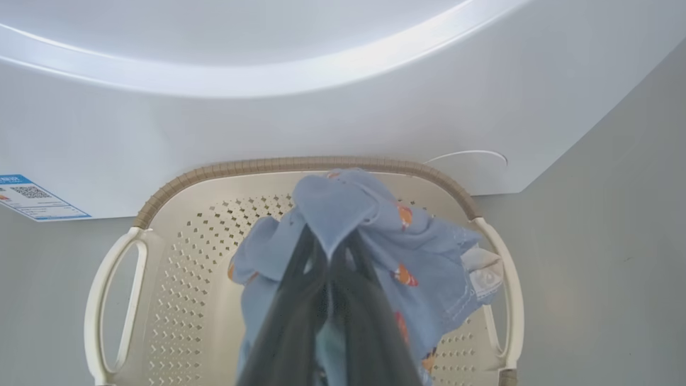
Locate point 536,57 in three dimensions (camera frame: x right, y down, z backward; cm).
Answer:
(12.4, -8.7, -21.7)

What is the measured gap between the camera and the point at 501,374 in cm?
24.7

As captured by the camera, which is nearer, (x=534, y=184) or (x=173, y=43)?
(x=173, y=43)

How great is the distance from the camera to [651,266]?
0.385 m

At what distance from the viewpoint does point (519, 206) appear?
0.417 meters

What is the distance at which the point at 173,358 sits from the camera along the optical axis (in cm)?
29.5

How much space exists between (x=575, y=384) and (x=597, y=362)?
0.104 ft

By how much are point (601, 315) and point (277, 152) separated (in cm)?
37.0

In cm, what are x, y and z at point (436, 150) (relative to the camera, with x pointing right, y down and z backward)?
(8.5, -3.9, -31.8)

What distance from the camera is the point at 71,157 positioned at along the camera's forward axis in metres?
0.269

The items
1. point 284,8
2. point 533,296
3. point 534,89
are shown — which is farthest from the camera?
point 533,296

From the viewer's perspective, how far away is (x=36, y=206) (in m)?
0.347

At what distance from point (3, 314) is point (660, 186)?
78.5 centimetres

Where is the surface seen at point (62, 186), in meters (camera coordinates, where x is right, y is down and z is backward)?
(-0.260, -0.005, -0.314)

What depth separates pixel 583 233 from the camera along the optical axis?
0.402m

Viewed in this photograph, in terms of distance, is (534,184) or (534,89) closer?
(534,89)

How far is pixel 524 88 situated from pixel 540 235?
0.724 ft

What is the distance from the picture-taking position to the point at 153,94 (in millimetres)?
216

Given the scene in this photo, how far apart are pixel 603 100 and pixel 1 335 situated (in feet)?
2.076

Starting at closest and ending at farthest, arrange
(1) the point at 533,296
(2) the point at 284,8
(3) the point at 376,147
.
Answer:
(2) the point at 284,8, (3) the point at 376,147, (1) the point at 533,296

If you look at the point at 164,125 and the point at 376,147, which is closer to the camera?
the point at 164,125

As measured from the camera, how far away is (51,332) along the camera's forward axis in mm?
375

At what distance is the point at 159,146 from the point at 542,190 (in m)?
0.417
